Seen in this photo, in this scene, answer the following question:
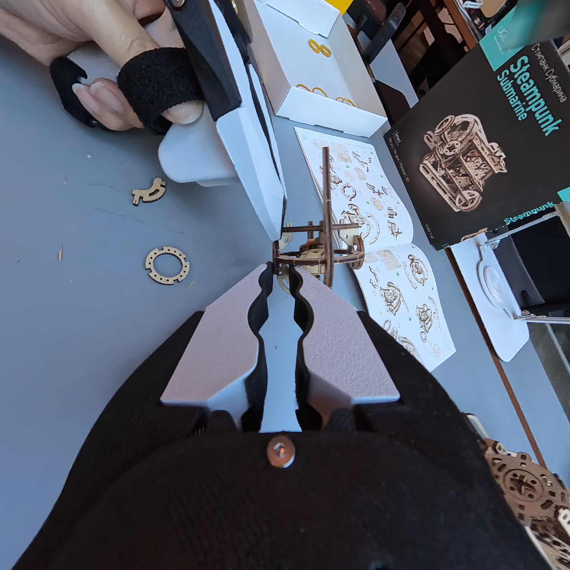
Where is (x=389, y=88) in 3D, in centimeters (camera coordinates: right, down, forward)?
(19.4, -36.8, 44.7)

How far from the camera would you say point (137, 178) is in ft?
0.54

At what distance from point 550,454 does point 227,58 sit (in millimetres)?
588

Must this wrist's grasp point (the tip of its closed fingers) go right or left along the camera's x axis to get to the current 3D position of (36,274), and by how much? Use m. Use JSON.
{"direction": "left", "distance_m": 0.127}

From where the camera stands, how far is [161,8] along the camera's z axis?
0.374 ft

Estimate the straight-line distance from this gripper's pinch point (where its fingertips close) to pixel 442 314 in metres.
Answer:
0.26

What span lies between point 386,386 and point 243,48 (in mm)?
180

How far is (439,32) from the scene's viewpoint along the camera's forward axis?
4.582 feet

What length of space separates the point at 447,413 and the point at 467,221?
33.6 centimetres

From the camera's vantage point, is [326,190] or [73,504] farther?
[326,190]

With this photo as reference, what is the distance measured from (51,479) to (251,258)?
0.517 ft

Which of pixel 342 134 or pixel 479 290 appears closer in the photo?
pixel 342 134

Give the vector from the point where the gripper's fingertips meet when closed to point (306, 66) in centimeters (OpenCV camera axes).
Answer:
(3.1, -27.9, 16.6)

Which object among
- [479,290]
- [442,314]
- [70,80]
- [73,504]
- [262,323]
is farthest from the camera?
[479,290]

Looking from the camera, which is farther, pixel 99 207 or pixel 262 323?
pixel 99 207

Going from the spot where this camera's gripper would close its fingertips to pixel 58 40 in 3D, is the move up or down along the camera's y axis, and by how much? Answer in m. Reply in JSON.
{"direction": "up", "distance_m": 0.113}

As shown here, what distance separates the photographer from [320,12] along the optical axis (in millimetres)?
335

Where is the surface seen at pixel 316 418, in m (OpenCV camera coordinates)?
(0.023, 0.099, 0.177)

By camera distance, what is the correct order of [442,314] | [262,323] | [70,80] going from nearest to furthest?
[262,323], [70,80], [442,314]

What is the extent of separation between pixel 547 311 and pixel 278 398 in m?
1.30

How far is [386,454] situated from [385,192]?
33.0 cm

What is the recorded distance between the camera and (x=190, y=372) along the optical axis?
0.07 meters

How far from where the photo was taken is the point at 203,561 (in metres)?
0.04

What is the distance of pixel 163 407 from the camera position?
6.2 centimetres

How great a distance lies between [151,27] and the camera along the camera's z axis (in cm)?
11.5

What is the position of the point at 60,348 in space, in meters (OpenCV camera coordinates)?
(-0.113, 0.032, 0.120)

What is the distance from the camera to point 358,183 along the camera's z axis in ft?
0.97
